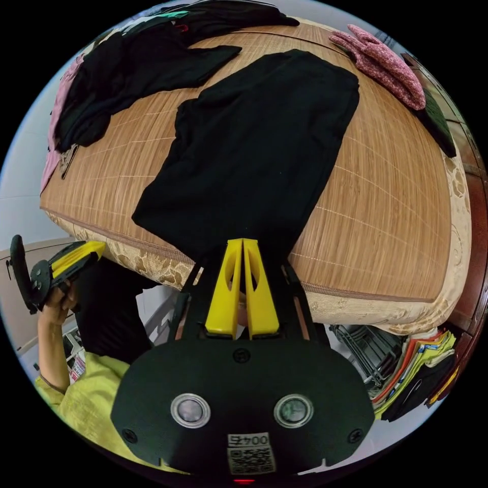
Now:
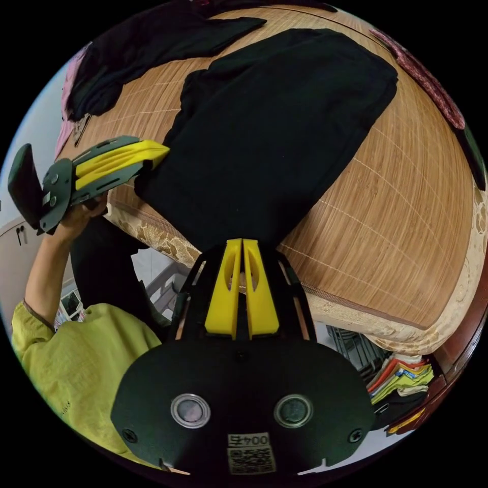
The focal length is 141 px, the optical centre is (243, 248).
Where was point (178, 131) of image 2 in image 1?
[177, 158]
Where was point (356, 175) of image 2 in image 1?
[340, 180]
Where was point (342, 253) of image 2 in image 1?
[344, 249]
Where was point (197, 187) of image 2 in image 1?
[203, 208]
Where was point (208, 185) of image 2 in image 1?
[214, 206]
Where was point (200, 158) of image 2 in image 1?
[203, 180]
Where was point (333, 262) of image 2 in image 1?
[338, 259]
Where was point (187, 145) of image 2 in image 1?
[189, 169]
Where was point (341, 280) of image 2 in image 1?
[348, 275]
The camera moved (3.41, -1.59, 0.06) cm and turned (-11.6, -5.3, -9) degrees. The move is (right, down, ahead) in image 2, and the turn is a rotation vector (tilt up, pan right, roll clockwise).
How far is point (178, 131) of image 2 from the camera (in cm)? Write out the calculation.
In image 1: (177, 158)
Lens distortion: too large to triangulate
Estimated depth ~ 14.4 cm
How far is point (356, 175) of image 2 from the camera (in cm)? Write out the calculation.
In image 1: (340, 180)
Lens distortion: too large to triangulate
Estimated depth ~ 14.1 cm
